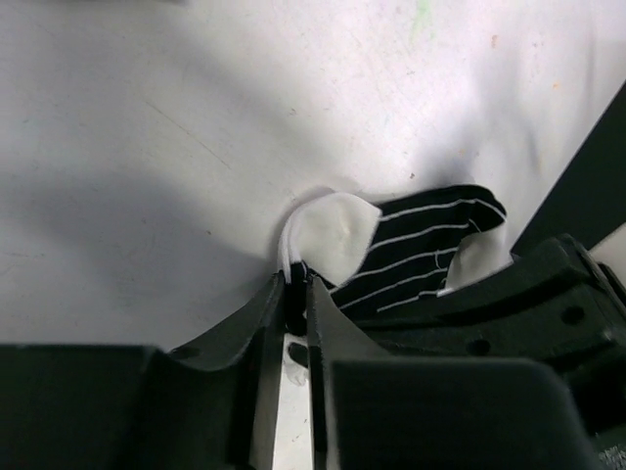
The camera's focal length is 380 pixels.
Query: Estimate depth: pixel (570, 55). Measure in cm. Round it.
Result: About 25 centimetres from the camera.
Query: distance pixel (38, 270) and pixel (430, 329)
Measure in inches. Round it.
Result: Estimated: 5 inches.
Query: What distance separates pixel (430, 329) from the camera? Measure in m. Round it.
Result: It's roughly 0.15 metres from the lens.
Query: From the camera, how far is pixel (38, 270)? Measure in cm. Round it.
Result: I'd estimate 10 centimetres.
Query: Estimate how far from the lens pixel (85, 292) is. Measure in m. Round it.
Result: Roughly 0.11 metres from the viewpoint.
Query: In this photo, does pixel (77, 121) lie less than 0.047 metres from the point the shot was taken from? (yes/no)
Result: no
